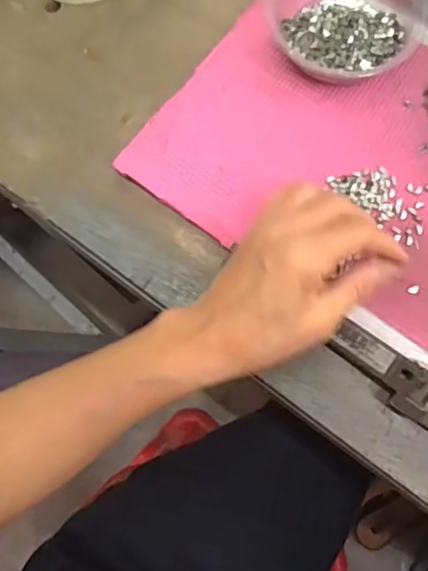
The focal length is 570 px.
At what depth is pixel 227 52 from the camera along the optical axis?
424 mm

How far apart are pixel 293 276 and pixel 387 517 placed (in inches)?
32.61

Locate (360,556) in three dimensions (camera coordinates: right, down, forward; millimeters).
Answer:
(251, 454, 983)

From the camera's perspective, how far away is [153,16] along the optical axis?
1.471 feet

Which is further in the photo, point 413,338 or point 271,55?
point 271,55

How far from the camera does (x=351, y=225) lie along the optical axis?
12.59 inches

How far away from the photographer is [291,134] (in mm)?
413

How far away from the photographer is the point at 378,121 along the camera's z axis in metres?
0.407

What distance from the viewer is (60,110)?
0.438 meters

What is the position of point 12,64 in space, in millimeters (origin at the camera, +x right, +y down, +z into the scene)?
(-156, -174, 446)

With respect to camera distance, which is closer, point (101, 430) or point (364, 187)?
point (101, 430)

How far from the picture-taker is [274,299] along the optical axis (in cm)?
30.7

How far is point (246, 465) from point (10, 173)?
0.356 metres

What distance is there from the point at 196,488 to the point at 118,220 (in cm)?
29.5

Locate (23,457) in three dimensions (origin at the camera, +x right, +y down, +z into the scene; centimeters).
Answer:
(-10.1, 9.1, 32.4)

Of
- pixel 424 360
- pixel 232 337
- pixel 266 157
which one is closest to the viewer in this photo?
pixel 232 337

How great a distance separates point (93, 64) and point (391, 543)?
0.902 m

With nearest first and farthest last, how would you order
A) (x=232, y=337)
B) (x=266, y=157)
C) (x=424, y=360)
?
(x=232, y=337) < (x=424, y=360) < (x=266, y=157)

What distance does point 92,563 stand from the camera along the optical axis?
1.734ft

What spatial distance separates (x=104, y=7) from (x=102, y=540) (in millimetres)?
459

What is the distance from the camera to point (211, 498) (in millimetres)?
571

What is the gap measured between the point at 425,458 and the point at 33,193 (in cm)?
32.7

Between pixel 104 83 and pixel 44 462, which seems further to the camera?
pixel 104 83
